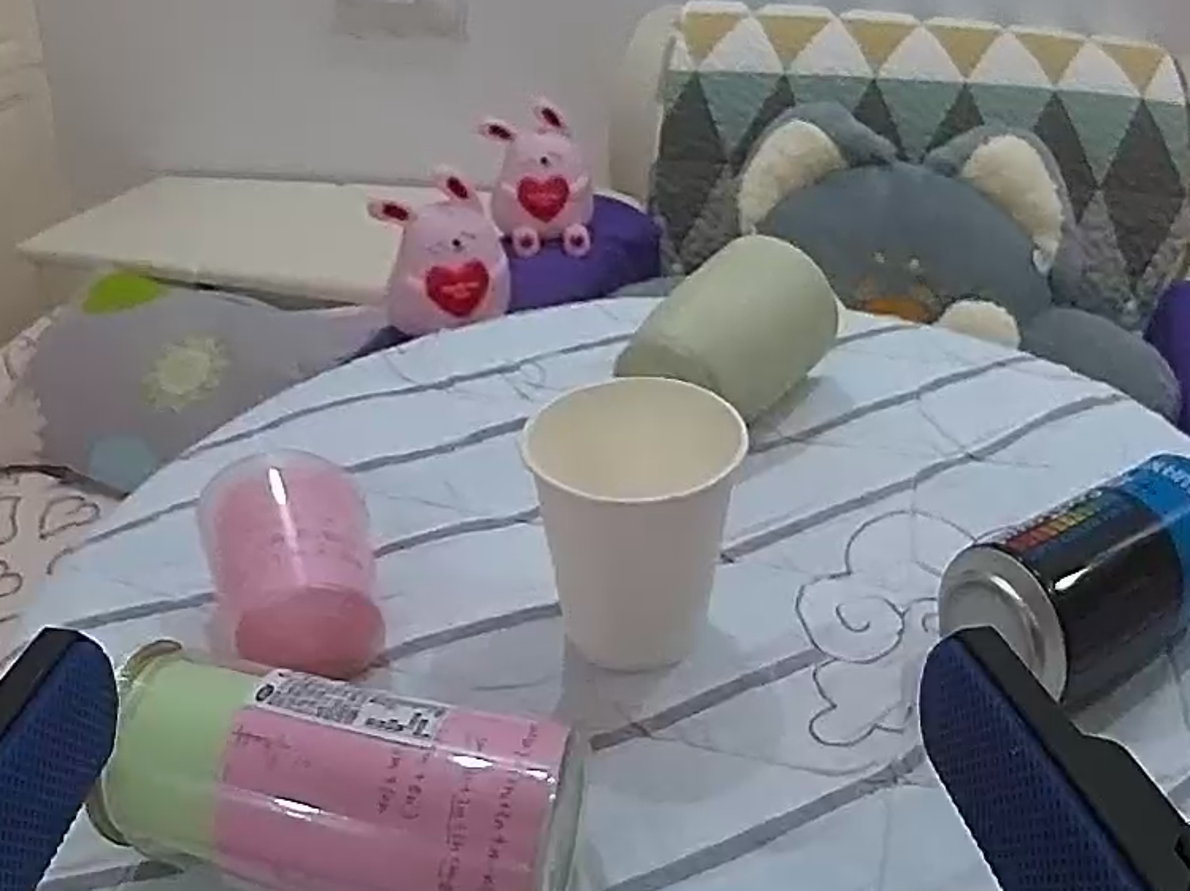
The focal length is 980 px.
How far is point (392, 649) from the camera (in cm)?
35.0
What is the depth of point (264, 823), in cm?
22.6
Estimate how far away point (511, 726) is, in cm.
24.1
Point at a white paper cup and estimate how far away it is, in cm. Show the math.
Pixel: (633, 460)
Opposite edges: (618, 379), (686, 653)
Size in pixels = sqrt((686 - 618)**2 + (653 - 379)**2) = 282 px
True size ~ 10.0 cm
Depth = focal length * true size / size in pixels = 980 * 10.0 / 282 = 34.8 cm
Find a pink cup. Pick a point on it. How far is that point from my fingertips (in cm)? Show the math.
Where the fingertips would meet: pixel (510, 610), depth ~ 13.1 cm
Pink cup: pixel (281, 525), depth ~ 33.3 cm
Forward = object depth - fingertip depth = 33.3 - 13.1 = 20.2 cm
Right of the fingertips ~ -8.1 cm
Down from the fingertips ~ 2.5 cm
Total distance = sqrt(forward**2 + right**2 + down**2) = sqrt(20.2**2 + (-8.1)**2 + 2.5**2) = 21.9 cm
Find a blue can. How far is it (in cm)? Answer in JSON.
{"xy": [1101, 582], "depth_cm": 26.4}
